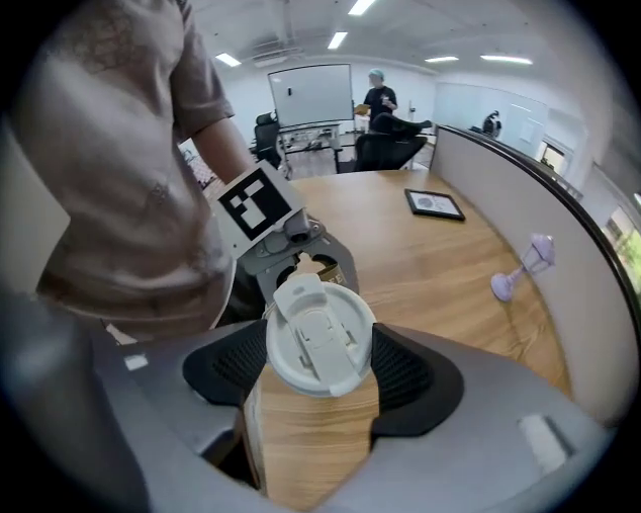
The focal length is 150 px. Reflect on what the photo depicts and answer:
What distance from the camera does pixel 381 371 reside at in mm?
70

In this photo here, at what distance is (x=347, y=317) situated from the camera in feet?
0.31

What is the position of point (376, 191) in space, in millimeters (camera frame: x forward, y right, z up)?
(544, 219, 251)

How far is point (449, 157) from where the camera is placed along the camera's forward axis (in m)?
0.51

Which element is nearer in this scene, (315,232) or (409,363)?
(409,363)

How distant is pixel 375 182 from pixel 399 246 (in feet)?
1.19

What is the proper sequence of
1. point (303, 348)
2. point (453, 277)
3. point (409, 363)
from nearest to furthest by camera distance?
1. point (409, 363)
2. point (303, 348)
3. point (453, 277)

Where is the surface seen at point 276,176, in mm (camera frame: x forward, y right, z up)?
(130, -41, 75)

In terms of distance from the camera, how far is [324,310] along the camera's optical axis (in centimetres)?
9.5

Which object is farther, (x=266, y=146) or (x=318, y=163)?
(x=318, y=163)

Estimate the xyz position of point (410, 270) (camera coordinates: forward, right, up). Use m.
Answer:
(0.328, 0.213, -0.034)

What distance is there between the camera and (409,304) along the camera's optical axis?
11.13 inches

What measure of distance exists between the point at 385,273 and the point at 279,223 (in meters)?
0.28

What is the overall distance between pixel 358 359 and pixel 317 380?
0.086 ft

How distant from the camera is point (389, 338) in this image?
6.8 cm

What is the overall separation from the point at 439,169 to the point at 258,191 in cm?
91.1

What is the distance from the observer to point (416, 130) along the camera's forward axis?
60.7 centimetres

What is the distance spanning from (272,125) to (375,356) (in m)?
2.62

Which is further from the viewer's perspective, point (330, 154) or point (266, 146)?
point (330, 154)

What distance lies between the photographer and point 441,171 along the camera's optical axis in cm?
59.1

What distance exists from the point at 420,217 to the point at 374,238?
0.20 meters

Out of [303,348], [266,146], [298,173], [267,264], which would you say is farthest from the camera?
[298,173]

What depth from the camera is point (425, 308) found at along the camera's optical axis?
0.889 ft
